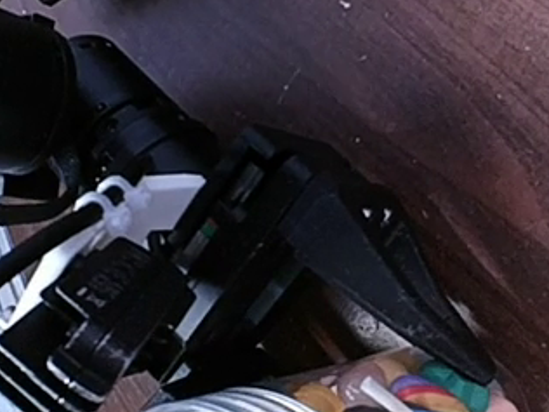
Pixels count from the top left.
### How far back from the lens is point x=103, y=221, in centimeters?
around 13.3 centimeters

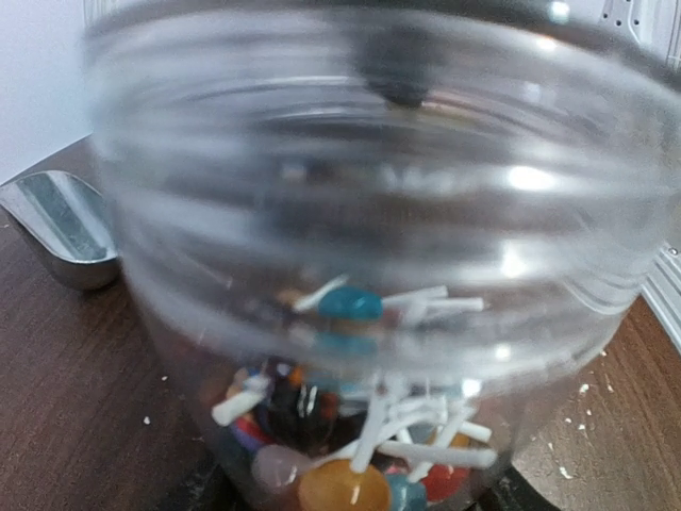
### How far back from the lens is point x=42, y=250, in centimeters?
around 14.0 centimeters

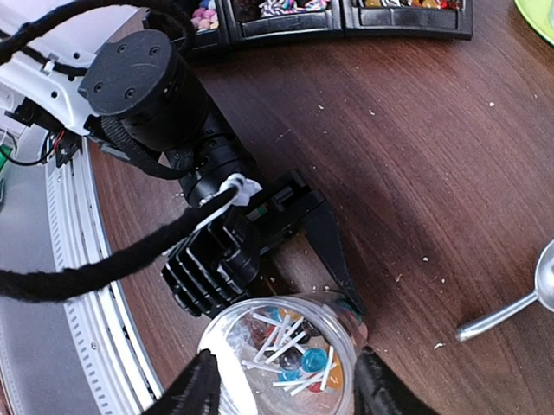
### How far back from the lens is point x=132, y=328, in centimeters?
around 27.3 centimeters

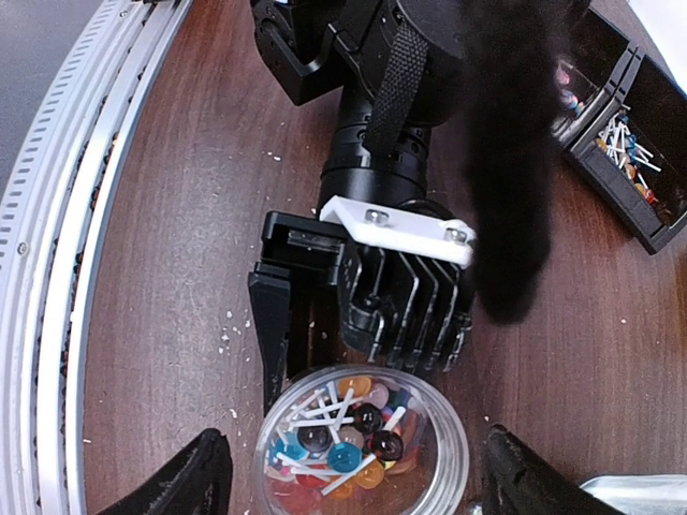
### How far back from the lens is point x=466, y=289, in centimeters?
around 9.4 centimeters

